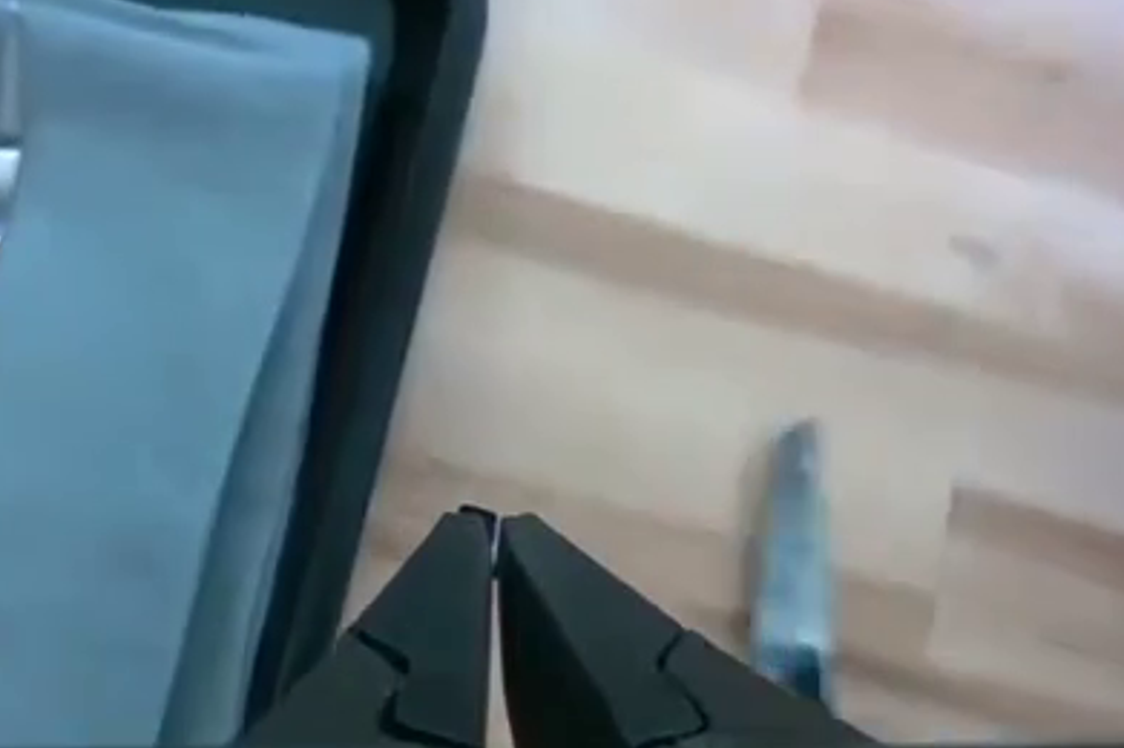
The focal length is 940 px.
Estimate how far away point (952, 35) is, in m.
0.26
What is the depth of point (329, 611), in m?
0.20
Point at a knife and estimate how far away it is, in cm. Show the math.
Position in the image: (794, 568)
Opposite edges: (751, 563), (829, 563)
Span in pixels = 829 - 751 = 78 px
Physical span: about 1.9 cm
Depth = focal length * physical span / span in pixels = 940 * 1.9 / 78 = 22.9 cm
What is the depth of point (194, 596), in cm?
20.5
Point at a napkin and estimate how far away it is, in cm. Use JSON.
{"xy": [127, 323], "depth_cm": 21.9}
